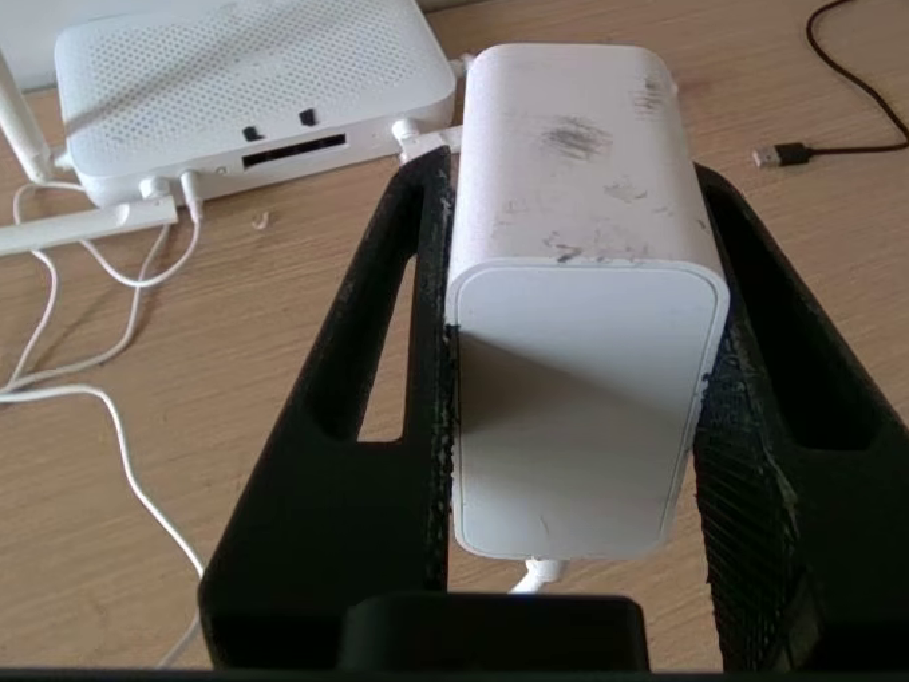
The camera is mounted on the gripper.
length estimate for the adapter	7.2 cm.
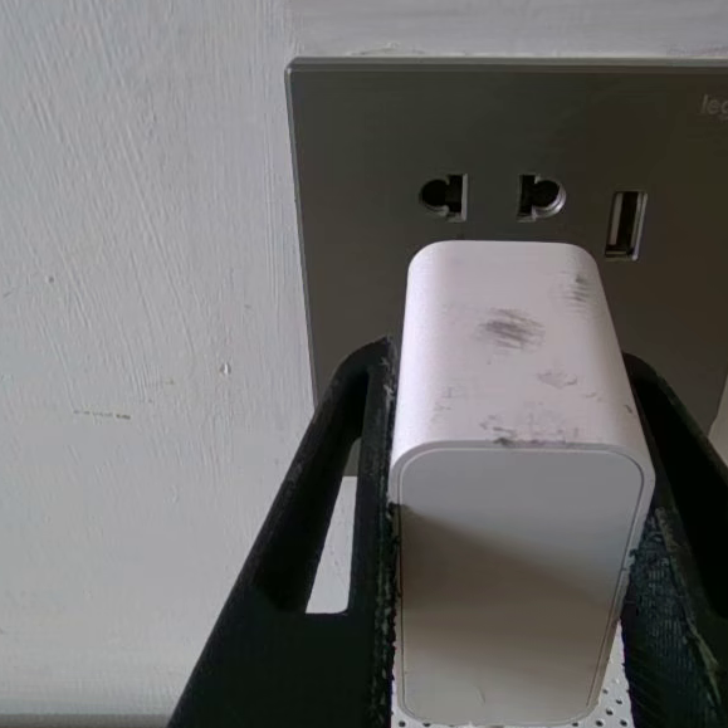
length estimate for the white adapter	7.1 cm.
